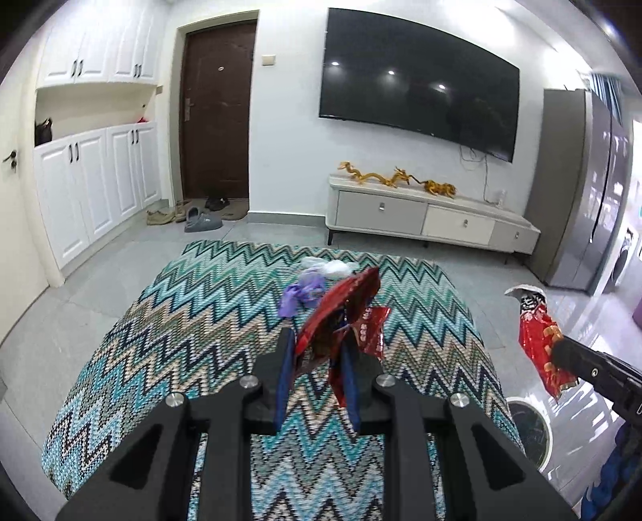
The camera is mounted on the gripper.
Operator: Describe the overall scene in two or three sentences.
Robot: A bright living room has white walls, a glossy tiled floor and a large patterned rug, with a wall-mounted screen above a low cabinet. Black gripper arms reach in from the foreground among crumpled wrappers and scraps. A dark door with shoes beside it, white cupboards and a tall grey refrigerator are also in view.
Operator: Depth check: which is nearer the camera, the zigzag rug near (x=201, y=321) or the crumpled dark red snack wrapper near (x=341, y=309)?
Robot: The crumpled dark red snack wrapper is nearer.
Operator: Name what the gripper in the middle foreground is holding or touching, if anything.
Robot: A crumpled red wrapper
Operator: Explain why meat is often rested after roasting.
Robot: Resting lets the juices settle so that less runs out when the meat is cut.
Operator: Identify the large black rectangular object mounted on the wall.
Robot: A flat-screen television
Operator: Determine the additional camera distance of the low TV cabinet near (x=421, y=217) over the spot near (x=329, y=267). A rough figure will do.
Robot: Roughly 106 cm.
